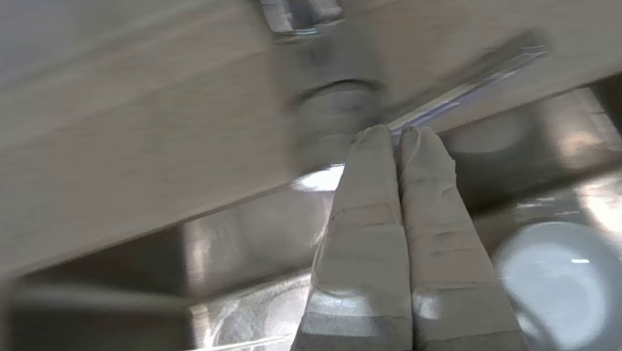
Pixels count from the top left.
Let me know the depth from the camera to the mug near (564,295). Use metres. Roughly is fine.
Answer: 0.36
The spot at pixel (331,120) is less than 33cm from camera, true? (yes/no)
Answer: yes
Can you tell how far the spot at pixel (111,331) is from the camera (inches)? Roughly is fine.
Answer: 14
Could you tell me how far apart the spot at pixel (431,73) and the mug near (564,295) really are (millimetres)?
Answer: 254
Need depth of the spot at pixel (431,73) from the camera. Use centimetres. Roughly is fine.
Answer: 25
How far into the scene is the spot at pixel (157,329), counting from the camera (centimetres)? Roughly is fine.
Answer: 40
